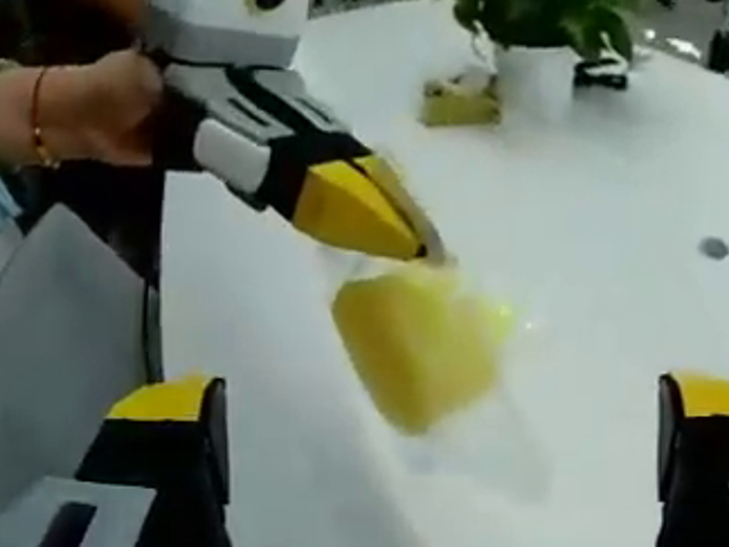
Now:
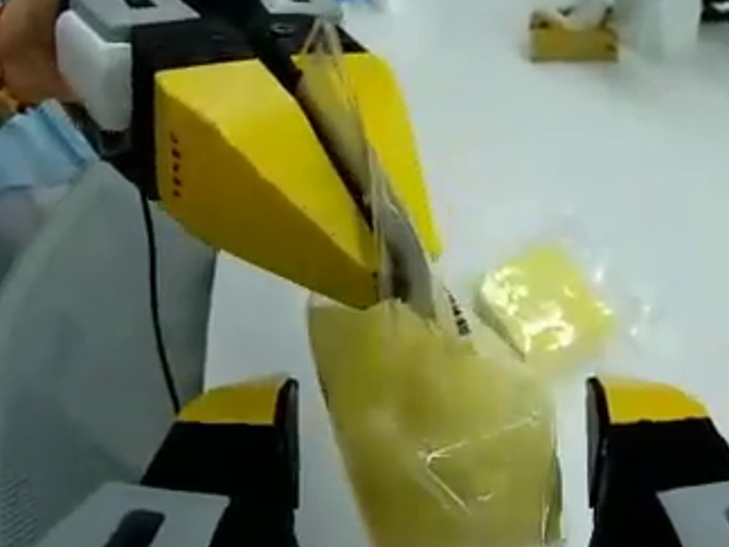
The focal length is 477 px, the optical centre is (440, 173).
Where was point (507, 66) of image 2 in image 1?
[405, 130]
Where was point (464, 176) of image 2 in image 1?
hidden
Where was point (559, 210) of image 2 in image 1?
[457, 246]
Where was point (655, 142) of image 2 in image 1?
[535, 188]
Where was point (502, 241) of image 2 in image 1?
hidden
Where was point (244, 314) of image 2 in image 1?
[196, 344]
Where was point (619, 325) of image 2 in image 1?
[516, 327]
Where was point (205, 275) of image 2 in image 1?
[153, 314]
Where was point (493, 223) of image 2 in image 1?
hidden
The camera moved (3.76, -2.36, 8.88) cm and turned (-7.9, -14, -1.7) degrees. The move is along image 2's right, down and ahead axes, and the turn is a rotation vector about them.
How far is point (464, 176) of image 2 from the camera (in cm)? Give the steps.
Match in image 1: hidden, so can't triangulate
Depth ~ 50.5 cm
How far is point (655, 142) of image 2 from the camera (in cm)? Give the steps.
Match in image 1: (535, 188)
Lens distortion: too large to triangulate
Depth ~ 49.0 cm
